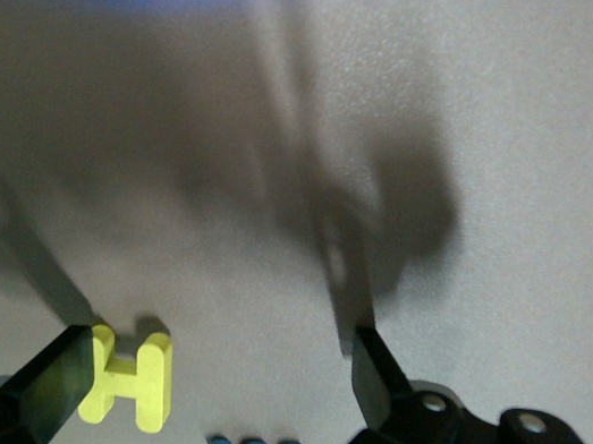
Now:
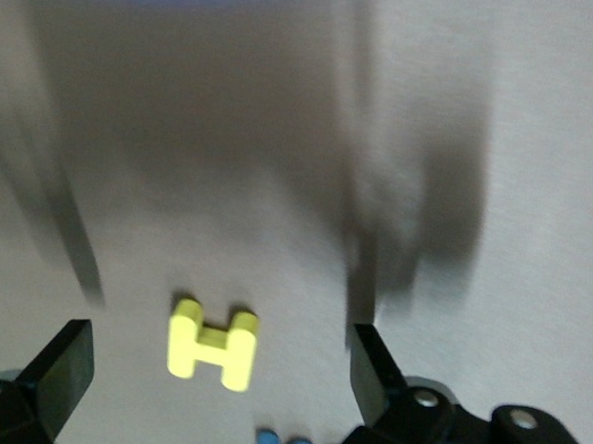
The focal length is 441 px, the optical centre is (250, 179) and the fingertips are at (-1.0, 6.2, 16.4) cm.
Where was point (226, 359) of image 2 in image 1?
[137, 388]
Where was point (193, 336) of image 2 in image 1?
[102, 366]
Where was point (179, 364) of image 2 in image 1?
[90, 405]
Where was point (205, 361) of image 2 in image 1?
[116, 394]
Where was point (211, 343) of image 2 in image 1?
[120, 370]
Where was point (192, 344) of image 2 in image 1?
[101, 376]
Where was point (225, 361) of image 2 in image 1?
[136, 391]
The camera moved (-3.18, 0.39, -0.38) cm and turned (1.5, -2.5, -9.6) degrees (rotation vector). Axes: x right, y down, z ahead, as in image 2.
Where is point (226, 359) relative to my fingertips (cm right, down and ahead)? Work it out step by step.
Match in image 1: (137, 388)
Lens distortion: small
Corrected for the turn = (137, 388) rotated by (-1.5, 2.5, 9.6) degrees = (122, 379)
Parallax in x = 122 - 226 = -104 px
Pixels from centre = 122 - 250 = -128 px
Depth = (focal length · move right - pixels from centre · move ahead) / parallax = (441 · (-3.18) - (-128) · (-0.38)) / (-104) = (-1402.38 - 48.64) / (-104) = -1451.02 / (-104) = 14.0 cm
Right of the camera = (x - centre x) · depth / focal length = (226 - 250) · 14.0 / 441 = -0.8 cm
Down from the camera = (y - centre y) · depth / focal length = (359 - 179) · 14.0 / 441 = 5.7 cm
From the fingertips = (right, down, depth) - fingertips = (-0.8, 5.7, 14.0) - (-1.0, 6.2, 16.4) = (0.2, -0.5, -2.4) cm
Would closing now pinch that exact spot? yes
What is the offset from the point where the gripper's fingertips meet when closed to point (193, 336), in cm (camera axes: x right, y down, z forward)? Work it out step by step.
Match in image 1: (102, 366)
Lens distortion: small
Corrected for the turn = (102, 366) rotated by (-1.5, 2.5, 9.6) degrees = (92, 351)
Parallax in x = 92 - 193 = -101 px
Pixels from centre = 92 - 250 = -158 px
Depth = (focal length · move right - pixels from centre · move ahead) / parallax = (441 · (-3.18) - (-158) · (-0.38)) / (-101) = (-1402.38 - 60.04) / (-101) = -1462.42 / (-101) = 14.5 cm
Right of the camera = (x - centre x) · depth / focal length = (193 - 250) · 14.5 / 441 = -1.9 cm
Down from the camera = (y - centre y) · depth / focal length = (336 - 179) · 14.5 / 441 = 5.2 cm
From the fingertips = (right, down, depth) - fingertips = (-1.9, 5.2, 14.5) - (-1.0, 6.2, 16.4) = (-0.9, -1.0, -1.9) cm
Would closing now pinch that exact spot? maybe
